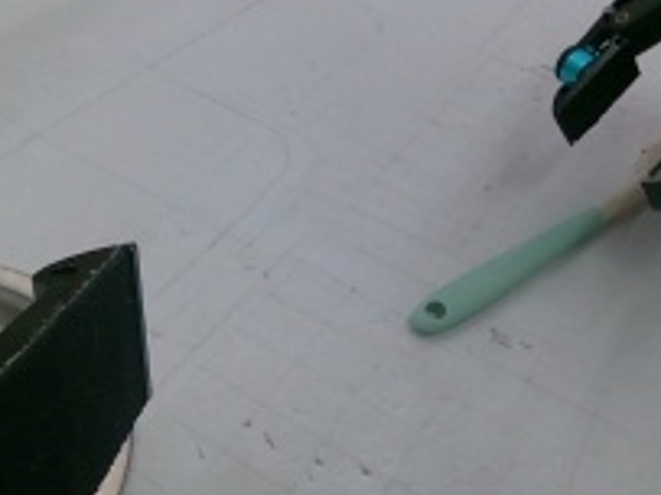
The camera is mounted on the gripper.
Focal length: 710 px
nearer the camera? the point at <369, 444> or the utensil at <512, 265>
The point at <369, 444>
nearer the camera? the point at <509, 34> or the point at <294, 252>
The point at <294, 252>
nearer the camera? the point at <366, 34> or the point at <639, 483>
The point at <639, 483>
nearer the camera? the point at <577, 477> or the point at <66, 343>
The point at <66, 343>
